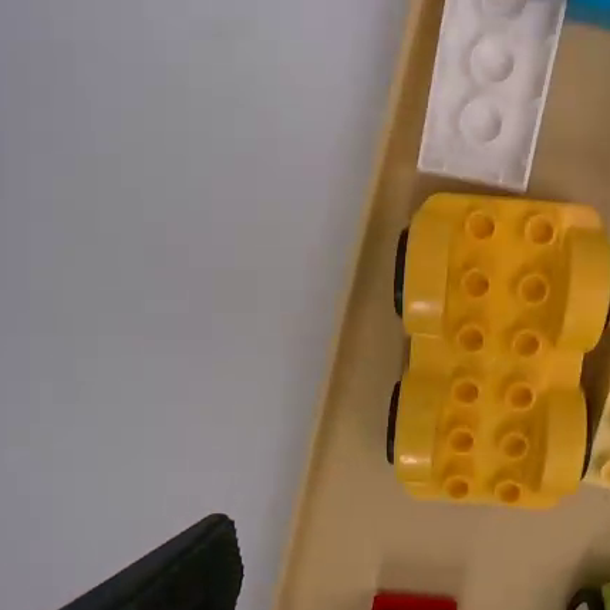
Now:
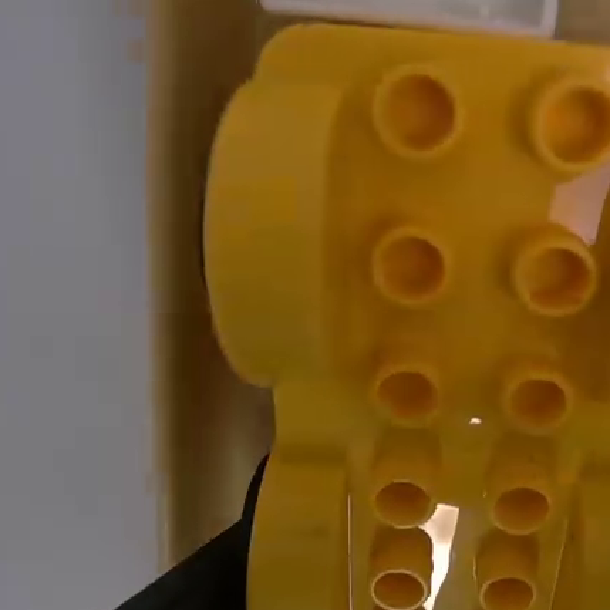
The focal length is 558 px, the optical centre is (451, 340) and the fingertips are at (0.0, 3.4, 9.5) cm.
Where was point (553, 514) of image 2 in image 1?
[535, 400]
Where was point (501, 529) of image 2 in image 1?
[511, 408]
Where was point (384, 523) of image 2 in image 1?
[458, 404]
